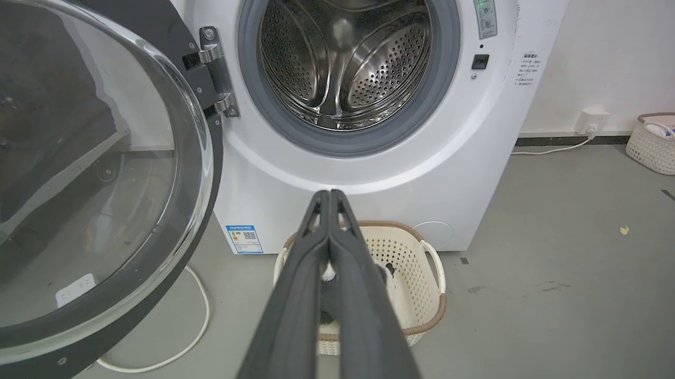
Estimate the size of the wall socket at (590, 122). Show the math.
Real size ≈ 10.6 cm
Edge pixels: (585, 134), (598, 108)
Size in pixels = √((598 − 585)² + (134 − 108)²) = 29 px
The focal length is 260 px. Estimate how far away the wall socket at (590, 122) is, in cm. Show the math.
Distance from the camera = focal length × real size ÷ size in pixels = 260 × 10.6 ÷ 29 = 95.0 cm
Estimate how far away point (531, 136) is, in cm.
102.2
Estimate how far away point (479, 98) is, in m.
0.421
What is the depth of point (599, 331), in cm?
50.5
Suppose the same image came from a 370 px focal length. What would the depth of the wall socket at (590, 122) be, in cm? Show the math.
Distance from the camera = focal length × real size ÷ size in pixels = 370 × 10.6 ÷ 29 = 135.2 cm
